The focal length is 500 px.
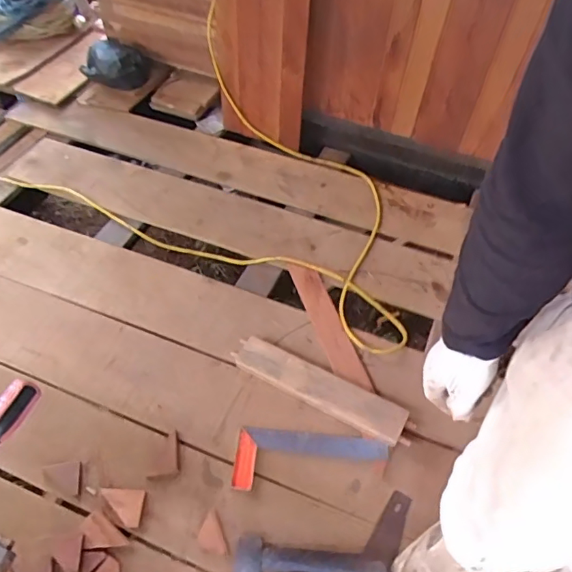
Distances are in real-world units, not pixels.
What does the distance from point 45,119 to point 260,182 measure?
2.496ft

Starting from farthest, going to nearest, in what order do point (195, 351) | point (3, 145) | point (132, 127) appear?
point (3, 145) > point (132, 127) > point (195, 351)

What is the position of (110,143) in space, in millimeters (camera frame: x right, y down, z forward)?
(-560, -455, 1588)

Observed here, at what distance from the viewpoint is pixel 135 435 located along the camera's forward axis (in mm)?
1006

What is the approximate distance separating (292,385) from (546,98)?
0.829 metres

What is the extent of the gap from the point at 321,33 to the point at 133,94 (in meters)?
0.758

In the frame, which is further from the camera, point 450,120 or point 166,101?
point 166,101

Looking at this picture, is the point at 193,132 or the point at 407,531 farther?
the point at 193,132

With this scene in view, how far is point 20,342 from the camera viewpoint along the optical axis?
1123 millimetres

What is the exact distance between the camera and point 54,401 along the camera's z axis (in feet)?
3.424

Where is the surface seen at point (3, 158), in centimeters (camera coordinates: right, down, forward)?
(-104.9, -47.2, 184.3)

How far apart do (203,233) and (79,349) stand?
447 millimetres

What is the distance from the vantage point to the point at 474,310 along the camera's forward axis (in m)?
0.510

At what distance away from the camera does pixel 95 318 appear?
3.890ft

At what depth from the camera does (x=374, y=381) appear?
1.079m

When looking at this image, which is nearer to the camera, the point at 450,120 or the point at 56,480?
the point at 56,480

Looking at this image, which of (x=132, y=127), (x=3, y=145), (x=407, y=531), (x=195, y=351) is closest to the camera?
(x=407, y=531)

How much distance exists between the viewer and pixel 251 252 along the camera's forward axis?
134.7 centimetres

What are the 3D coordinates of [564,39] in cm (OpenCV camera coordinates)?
(15.0, -13.3, 26.8)

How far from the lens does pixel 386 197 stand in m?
1.480

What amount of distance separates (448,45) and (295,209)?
566mm

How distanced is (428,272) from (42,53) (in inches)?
65.32

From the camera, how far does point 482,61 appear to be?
1216mm
